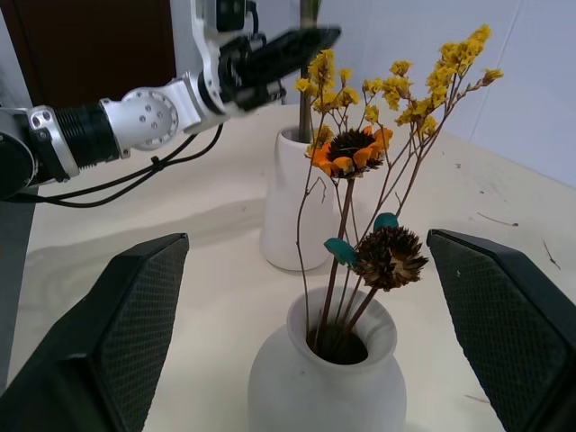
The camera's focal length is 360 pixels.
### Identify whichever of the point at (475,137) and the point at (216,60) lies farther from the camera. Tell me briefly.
The point at (475,137) sits farther back.

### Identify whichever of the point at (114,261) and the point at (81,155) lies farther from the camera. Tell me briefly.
The point at (81,155) sits farther back.

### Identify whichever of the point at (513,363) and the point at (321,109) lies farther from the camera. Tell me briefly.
The point at (321,109) sits farther back.

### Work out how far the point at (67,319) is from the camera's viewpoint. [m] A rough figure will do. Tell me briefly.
Roughly 0.06 meters.

